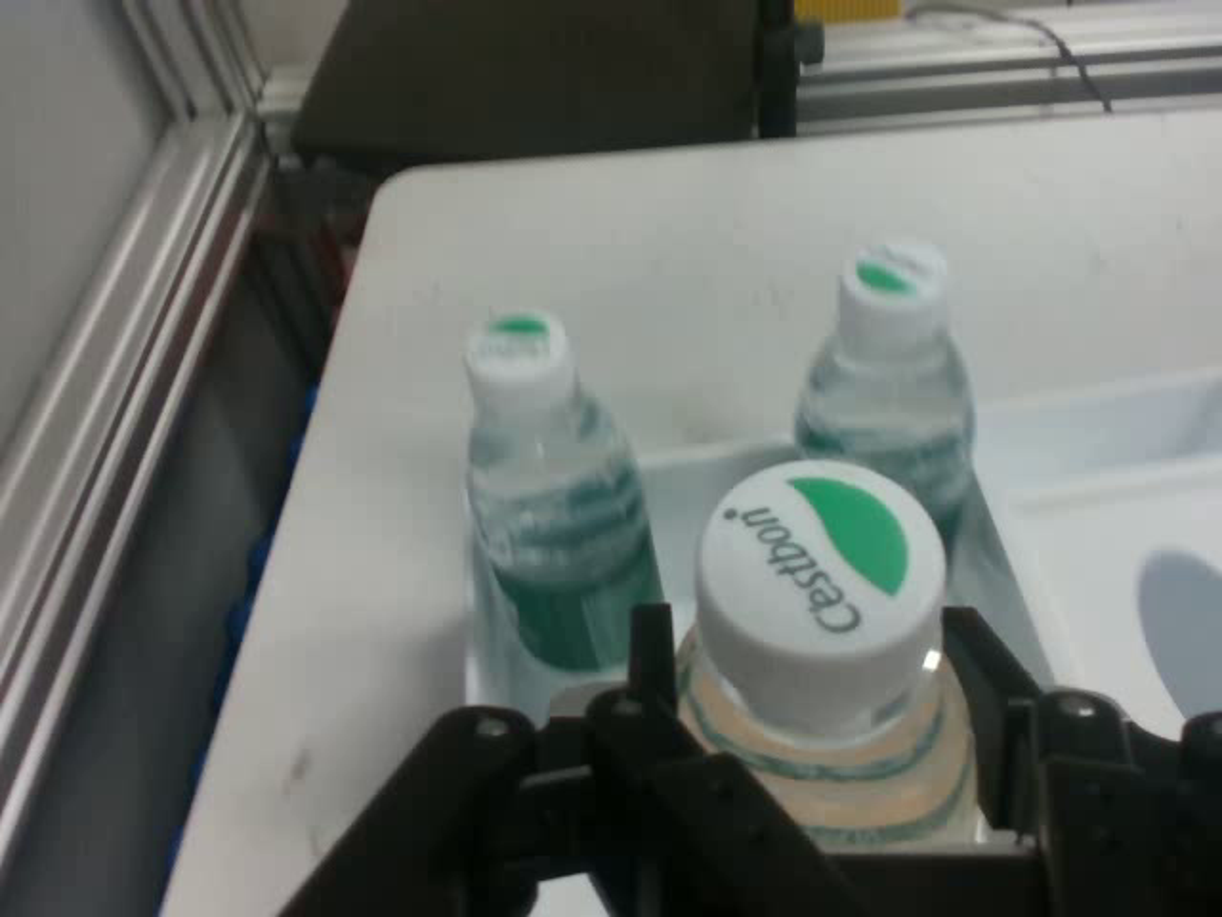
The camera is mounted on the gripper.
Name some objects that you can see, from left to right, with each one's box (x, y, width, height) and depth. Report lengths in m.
1. black chair: [292, 0, 529, 176], 0.839 m
2. white plastic tray: [466, 437, 578, 480], 0.466 m
3. white plastic tray: [976, 369, 246, 368], 0.416 m

